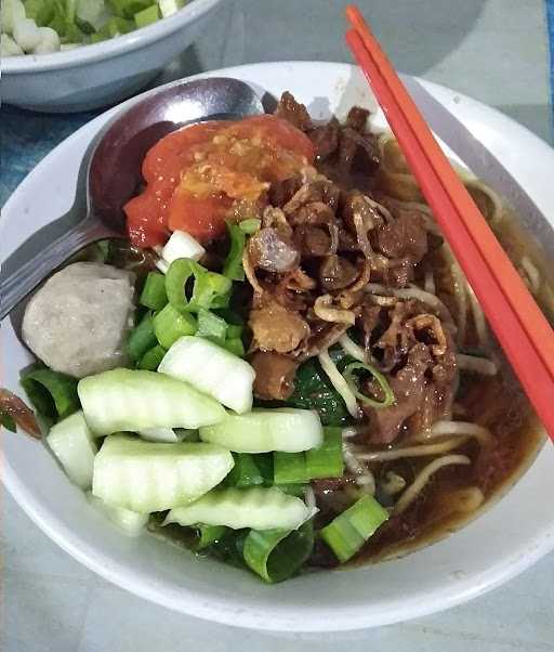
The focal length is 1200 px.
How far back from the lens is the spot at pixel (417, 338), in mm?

382 millimetres

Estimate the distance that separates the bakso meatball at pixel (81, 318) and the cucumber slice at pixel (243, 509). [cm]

7.7 centimetres

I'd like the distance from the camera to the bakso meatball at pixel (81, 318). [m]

0.364 metres

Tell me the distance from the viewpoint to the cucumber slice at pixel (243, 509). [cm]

34.2 centimetres

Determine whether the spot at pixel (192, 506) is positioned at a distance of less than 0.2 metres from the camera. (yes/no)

No

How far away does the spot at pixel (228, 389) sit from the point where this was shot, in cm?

34.9 centimetres

